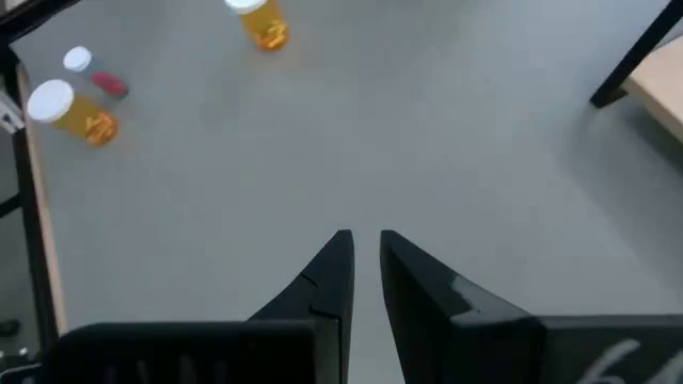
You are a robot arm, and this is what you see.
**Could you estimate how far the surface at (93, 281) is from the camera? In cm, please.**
Approximately 33.6 cm

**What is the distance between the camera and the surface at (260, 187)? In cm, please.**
Approximately 33.0 cm

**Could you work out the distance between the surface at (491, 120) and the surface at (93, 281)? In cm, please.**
Approximately 40.2 cm

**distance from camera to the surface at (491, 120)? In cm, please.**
Approximately 30.2 cm

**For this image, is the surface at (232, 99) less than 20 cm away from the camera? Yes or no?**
No

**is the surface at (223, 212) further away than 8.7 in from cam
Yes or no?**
Yes

